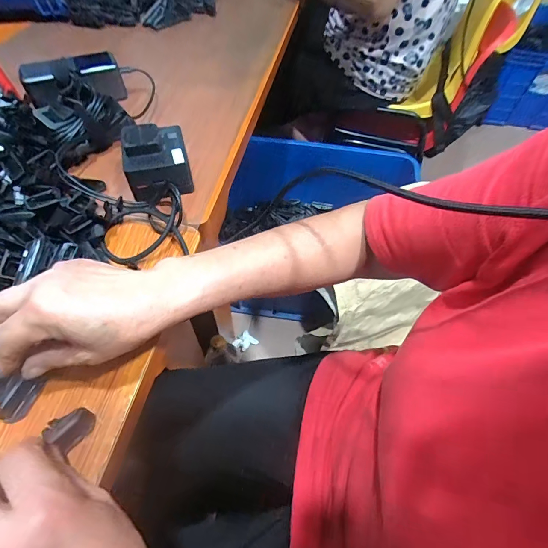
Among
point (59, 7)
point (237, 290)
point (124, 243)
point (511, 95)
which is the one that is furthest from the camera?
point (511, 95)

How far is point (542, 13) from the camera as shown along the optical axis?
193.7 centimetres

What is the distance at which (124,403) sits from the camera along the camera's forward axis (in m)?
0.28

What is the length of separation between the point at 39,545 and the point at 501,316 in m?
0.29

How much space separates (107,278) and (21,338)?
0.214 ft

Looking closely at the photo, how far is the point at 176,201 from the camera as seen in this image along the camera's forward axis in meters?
0.36

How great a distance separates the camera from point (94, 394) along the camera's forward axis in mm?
281

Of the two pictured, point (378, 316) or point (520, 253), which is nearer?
point (520, 253)

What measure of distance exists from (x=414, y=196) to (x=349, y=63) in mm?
804

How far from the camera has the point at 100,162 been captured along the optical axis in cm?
43.7

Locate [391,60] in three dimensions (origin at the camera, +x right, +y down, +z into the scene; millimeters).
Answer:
(285, -515, 816)

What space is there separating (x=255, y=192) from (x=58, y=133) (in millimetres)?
685

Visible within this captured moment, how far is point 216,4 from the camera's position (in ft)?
2.47

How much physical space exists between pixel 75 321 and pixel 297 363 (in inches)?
12.24

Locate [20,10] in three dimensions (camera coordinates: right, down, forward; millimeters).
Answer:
(-504, -524, 671)

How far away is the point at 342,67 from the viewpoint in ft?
2.81

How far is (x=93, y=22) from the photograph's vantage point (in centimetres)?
69.0

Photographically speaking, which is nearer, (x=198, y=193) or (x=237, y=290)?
(x=237, y=290)

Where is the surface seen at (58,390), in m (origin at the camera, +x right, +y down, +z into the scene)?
(-0.179, 0.096, 0.280)

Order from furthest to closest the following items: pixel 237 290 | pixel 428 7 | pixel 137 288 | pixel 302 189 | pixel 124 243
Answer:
pixel 302 189 → pixel 428 7 → pixel 124 243 → pixel 237 290 → pixel 137 288

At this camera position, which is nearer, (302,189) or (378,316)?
(378,316)

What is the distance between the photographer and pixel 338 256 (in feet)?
1.06

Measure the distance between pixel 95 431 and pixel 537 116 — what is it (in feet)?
7.17
